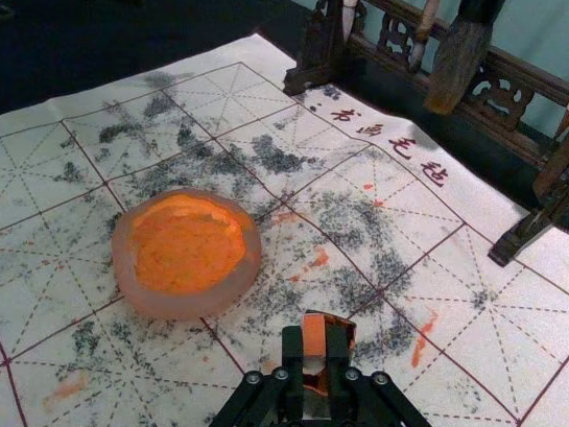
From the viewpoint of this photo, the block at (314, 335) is 0.15 metres away.
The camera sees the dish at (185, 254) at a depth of 0.26 metres.
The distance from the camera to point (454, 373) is 0.23 metres.
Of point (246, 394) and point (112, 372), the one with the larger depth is point (112, 372).
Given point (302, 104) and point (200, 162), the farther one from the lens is point (302, 104).
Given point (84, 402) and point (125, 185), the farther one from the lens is point (125, 185).
